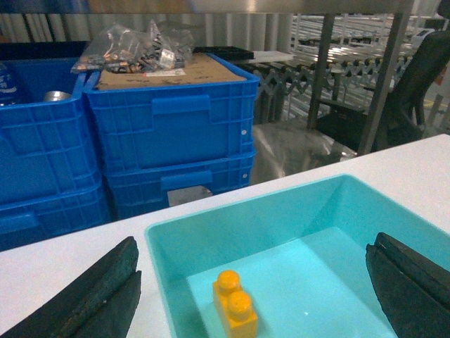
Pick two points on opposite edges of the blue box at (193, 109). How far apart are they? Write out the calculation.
Actual size ≈ 29.7 cm
Opposite edges: (97, 124), (254, 101)
Size in the image = sqrt((254 - 97)^2 + (124 - 101)^2) = 159 px
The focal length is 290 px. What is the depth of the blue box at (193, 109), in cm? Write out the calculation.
Distance = focal length * actual size / size in the image = 290 * 29.7 / 159 = 54.2 cm
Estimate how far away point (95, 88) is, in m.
0.493
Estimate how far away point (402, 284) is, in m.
0.082
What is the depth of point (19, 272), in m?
0.403
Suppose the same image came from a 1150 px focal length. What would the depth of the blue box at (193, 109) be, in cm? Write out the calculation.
Distance = focal length * actual size / size in the image = 1150 * 29.7 / 159 = 214.8 cm
